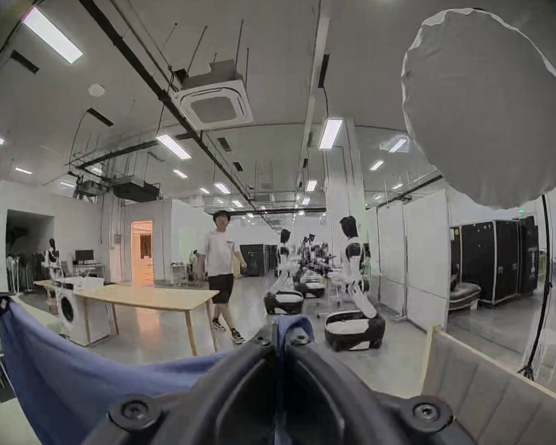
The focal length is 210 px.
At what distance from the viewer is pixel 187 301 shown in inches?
69.19

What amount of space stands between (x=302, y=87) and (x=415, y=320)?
5451 millimetres

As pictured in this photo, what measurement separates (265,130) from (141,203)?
524.4cm

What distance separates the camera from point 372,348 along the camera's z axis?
1.925 meters

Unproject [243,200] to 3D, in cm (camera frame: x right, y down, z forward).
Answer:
(-146.0, -96.8, 882.3)

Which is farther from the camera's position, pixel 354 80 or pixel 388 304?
pixel 354 80

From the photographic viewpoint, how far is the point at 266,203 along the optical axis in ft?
29.884

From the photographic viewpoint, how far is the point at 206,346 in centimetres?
229.0

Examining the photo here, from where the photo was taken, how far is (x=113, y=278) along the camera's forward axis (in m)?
5.782

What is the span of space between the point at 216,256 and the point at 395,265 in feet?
9.204

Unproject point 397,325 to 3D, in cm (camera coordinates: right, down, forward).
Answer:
(174.5, 147.1, 244.2)

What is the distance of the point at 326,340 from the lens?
7.580ft

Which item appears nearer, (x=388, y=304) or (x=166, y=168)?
(x=388, y=304)

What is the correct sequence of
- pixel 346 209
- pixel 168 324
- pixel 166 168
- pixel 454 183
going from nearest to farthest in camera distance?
pixel 454 183, pixel 168 324, pixel 346 209, pixel 166 168

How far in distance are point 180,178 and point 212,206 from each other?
2.141 metres

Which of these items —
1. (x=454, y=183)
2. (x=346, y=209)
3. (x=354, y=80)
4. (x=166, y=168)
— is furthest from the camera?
(x=166, y=168)

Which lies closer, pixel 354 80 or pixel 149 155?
pixel 354 80

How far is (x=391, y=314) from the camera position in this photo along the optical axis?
2900mm

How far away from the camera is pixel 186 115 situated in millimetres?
2793

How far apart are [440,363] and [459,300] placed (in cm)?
294.5

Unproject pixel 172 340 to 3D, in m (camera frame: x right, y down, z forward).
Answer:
(-1.532, 1.646, 2.392)

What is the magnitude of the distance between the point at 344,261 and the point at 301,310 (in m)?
1.763

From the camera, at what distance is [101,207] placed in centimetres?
603.8
